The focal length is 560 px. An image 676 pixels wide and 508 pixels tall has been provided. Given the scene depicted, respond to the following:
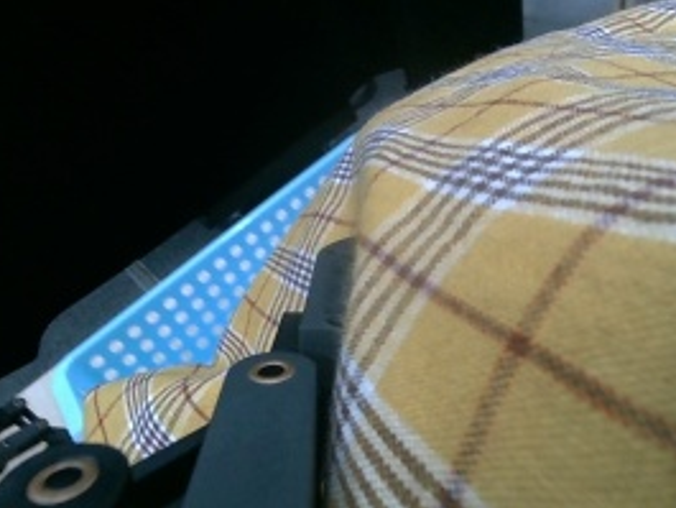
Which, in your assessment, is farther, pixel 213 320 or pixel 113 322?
pixel 213 320

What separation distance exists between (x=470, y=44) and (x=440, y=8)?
0.123m

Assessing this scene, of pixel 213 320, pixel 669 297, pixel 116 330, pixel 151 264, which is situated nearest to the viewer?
pixel 669 297

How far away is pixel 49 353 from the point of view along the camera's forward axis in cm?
138.9

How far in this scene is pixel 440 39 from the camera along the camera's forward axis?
4.685ft

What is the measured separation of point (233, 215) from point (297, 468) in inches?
61.35

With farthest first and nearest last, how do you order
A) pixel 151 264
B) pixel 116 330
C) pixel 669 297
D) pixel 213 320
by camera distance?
pixel 151 264 → pixel 213 320 → pixel 116 330 → pixel 669 297

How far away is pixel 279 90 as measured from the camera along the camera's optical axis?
1503 millimetres

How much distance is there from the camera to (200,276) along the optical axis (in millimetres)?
411

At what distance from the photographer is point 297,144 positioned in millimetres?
1646

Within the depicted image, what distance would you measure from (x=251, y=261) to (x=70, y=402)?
155mm

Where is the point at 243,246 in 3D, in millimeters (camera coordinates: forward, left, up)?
(426, 71, 6)

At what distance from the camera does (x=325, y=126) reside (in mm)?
1691

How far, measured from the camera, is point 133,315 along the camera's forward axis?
389 millimetres

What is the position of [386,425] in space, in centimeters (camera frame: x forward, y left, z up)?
(6.6, -0.6, -2.0)

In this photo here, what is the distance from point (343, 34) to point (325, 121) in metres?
0.260

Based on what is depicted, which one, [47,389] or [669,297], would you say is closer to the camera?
[669,297]

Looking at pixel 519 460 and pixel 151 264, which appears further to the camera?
pixel 151 264

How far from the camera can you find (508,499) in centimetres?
5.4

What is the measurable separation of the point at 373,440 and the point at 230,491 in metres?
0.017

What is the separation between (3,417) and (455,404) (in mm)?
395

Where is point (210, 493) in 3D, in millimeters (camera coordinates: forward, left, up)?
(62, 14, -26)

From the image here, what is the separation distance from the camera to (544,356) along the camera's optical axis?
0.183 feet
